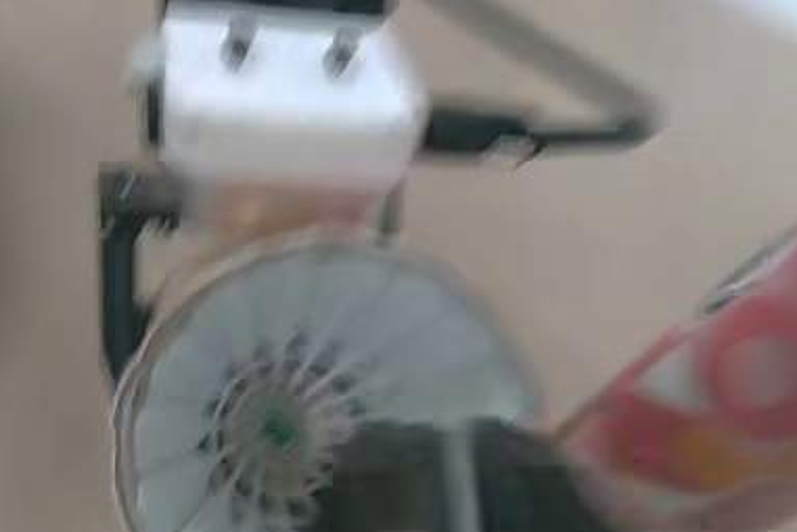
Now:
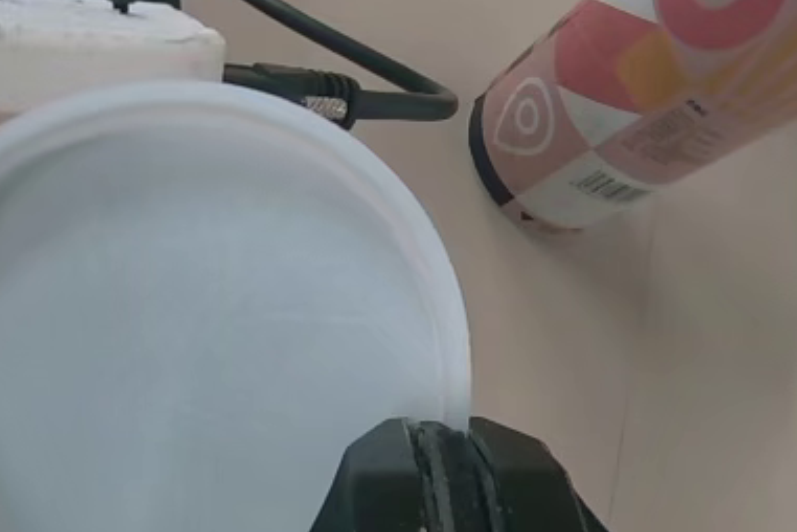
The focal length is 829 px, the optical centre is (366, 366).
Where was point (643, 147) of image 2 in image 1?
[711, 521]
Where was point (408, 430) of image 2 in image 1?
on the gripper
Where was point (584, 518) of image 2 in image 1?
on the gripper
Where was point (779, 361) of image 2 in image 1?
out of view
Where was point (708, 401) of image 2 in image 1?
out of view
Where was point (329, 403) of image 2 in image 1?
out of view
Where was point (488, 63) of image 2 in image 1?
hidden
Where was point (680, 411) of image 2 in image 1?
out of view
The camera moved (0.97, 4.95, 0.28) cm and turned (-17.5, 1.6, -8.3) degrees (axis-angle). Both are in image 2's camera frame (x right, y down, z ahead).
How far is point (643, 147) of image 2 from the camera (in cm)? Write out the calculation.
Same point in image 1: (711, 521)
Lens distortion: small
Corrected for the turn = (711, 521) rotated by (17.5, -1.6, 8.3) degrees = (671, 311)
Shift in y = 311 - 147 = 164 px
Pixels from centre = 311 - 366 = -55 px
Depth = (focal length × move down - pixels from centre × move ahead) / shift = (829 × 4.95 - (-55) × 0.28) / 164 = (4103.55 - (-15.4)) / 164 = 4118.95 / 164 = 25.1 cm
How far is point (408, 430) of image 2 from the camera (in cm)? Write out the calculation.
Same point in image 1: it moves with the camera, so can't triangulate
Depth by eye ≈ 8.7 cm
